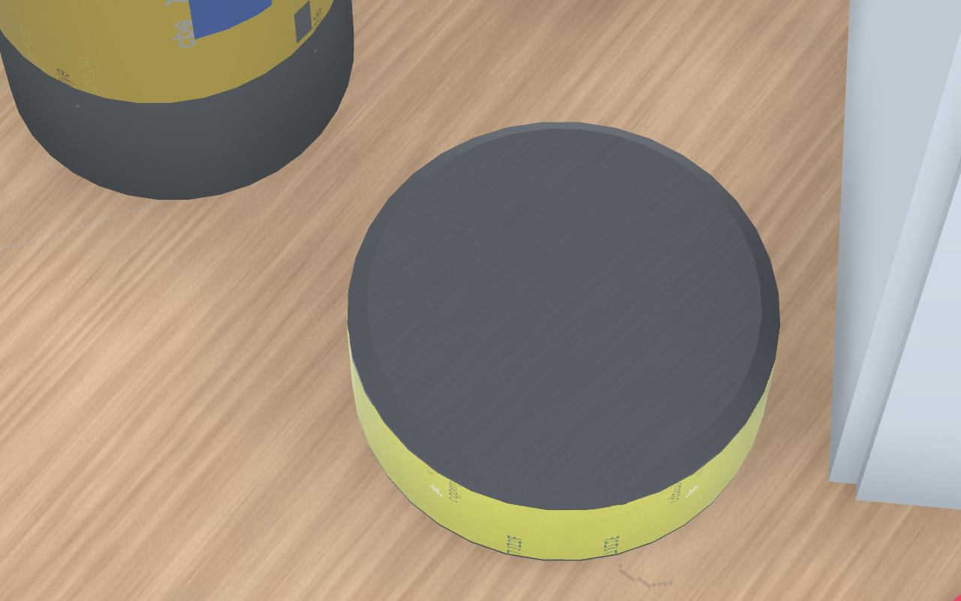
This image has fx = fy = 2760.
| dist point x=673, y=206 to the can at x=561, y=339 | 3.7 cm |
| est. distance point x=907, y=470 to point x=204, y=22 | 16.2 cm |
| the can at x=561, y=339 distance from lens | 53.4 cm |
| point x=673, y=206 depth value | 54.8 cm |
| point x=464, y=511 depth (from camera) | 53.6 cm |
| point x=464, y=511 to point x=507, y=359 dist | 3.1 cm |
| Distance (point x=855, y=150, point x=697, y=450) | 7.9 cm |
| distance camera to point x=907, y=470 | 54.2 cm |
